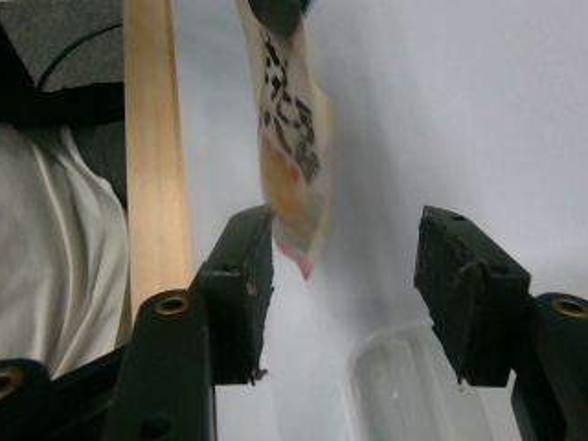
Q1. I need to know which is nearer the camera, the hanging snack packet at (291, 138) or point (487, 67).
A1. hanging snack packet at (291, 138)

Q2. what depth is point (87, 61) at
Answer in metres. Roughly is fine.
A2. 1.13

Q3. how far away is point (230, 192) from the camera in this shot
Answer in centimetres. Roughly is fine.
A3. 32

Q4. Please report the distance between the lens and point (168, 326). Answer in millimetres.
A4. 66

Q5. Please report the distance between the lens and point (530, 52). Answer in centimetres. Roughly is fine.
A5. 37

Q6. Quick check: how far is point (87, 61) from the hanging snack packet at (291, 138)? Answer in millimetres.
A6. 1217

